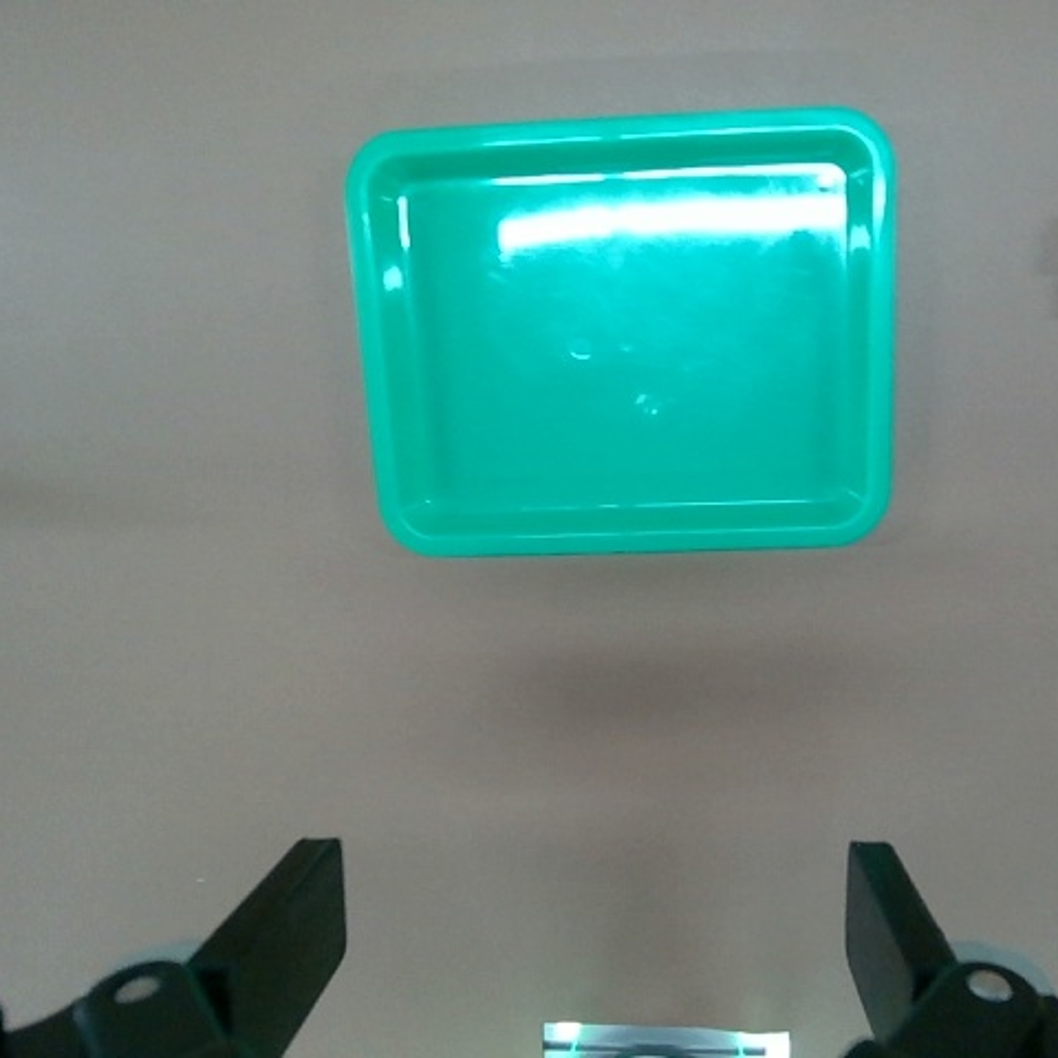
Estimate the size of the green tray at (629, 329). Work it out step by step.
True size ≈ 33.0 cm
Opposite edges: (362, 343), (891, 324)
Apparent size = √((891 − 362)² + (343 − 324)²) = 529 px
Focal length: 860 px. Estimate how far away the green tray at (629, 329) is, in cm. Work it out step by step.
Distance from the camera = focal length × true size / apparent size = 860 × 33.0 / 529 = 53.6 cm
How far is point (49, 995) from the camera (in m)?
0.692
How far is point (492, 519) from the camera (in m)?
0.578
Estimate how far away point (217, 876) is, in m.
0.660
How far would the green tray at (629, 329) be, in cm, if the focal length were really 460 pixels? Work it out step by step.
Distance from the camera = focal length × true size / apparent size = 460 × 33.0 / 529 = 28.7 cm
